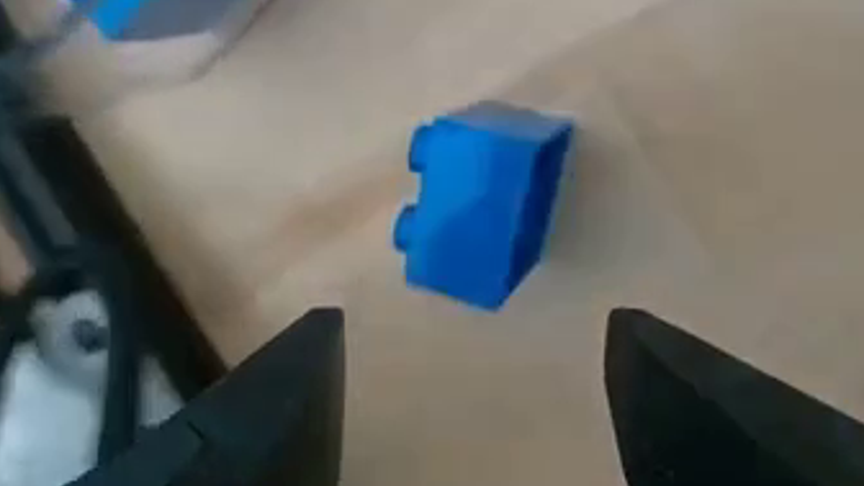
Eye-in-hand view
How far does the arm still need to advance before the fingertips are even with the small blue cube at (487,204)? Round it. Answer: 4 centimeters.
